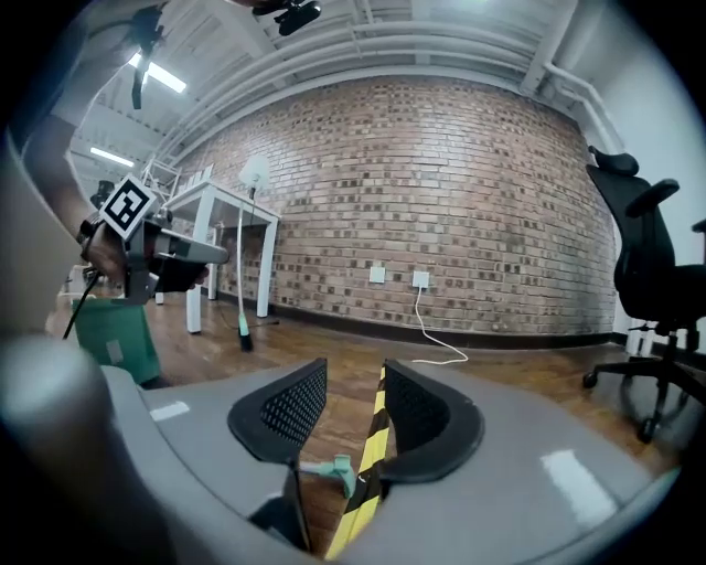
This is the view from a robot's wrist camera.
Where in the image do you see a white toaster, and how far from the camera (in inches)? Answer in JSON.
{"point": null, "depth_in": null}
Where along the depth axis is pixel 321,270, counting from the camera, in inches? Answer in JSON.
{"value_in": 41.8}
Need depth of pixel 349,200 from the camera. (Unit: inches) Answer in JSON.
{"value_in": 40.8}
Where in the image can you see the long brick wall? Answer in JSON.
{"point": [442, 199]}
